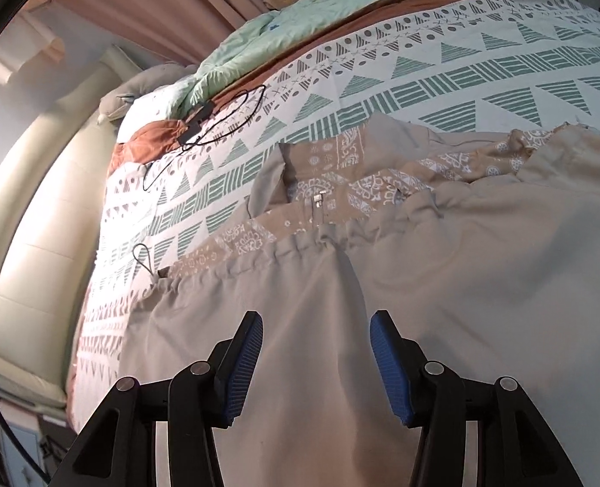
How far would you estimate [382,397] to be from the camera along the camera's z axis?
0.419 ft

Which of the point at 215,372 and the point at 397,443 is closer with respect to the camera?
the point at 215,372

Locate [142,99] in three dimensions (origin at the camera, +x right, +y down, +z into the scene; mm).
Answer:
(-677, -612, 858)

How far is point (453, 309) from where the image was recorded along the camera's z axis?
5.29 inches

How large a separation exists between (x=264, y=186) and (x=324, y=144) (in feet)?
0.271

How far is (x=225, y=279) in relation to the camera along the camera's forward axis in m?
0.265

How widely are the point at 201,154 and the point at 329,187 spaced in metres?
0.395

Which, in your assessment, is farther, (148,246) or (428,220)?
(148,246)

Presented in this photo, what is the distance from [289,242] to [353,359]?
0.387ft

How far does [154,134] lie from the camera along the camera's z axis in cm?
75.1

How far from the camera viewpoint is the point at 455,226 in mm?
156

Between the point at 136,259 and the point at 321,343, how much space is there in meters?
0.483

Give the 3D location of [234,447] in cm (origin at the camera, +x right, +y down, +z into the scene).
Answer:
(-5.5, 16.1, 16.0)

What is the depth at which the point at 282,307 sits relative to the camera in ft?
0.677

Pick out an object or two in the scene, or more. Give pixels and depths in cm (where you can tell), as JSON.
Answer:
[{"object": "large beige garment", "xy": [461, 263], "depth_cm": 14.2}, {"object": "cream padded headboard", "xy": [40, 212]}, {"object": "small zipper", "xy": [319, 203], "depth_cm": 24.4}, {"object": "patterned bedspread", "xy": [396, 70], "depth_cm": 30.3}, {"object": "mint green quilt", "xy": [310, 10]}]

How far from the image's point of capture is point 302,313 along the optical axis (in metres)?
0.190

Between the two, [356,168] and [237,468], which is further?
[356,168]

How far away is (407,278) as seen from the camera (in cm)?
16.5
